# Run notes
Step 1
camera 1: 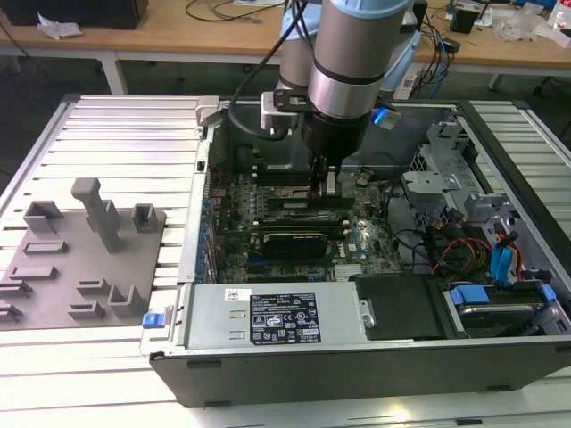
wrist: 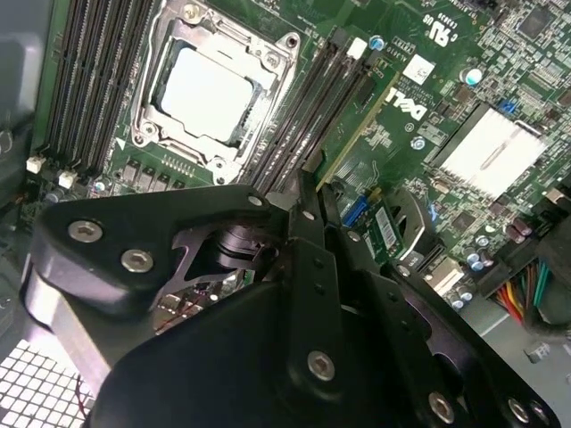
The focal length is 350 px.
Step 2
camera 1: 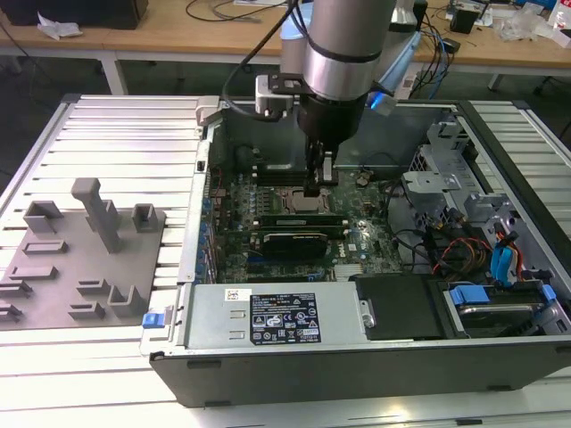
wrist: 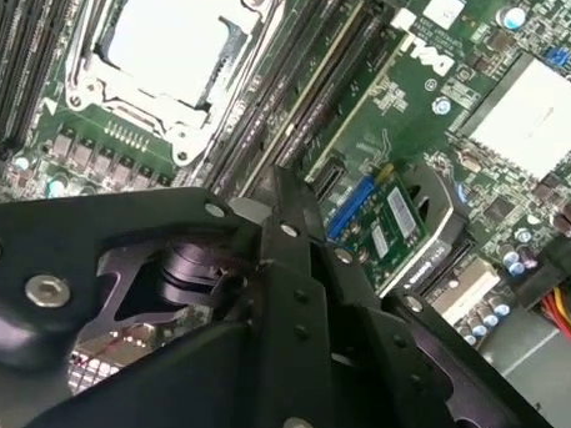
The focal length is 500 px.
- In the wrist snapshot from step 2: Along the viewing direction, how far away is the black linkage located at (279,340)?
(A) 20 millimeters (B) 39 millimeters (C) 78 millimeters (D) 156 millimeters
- C
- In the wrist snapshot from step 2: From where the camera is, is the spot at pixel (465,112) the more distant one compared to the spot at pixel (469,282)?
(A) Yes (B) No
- B
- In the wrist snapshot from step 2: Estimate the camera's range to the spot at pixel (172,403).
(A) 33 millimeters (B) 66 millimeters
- B
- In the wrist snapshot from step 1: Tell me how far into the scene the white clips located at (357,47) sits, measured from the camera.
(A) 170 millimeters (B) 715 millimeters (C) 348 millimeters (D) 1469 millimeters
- A
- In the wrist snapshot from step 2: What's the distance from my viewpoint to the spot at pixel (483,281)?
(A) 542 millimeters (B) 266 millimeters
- B
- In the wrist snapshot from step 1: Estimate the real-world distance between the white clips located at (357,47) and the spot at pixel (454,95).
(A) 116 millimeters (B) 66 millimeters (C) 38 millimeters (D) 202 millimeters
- B
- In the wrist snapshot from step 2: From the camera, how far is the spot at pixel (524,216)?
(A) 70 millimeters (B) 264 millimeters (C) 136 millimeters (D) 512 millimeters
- B
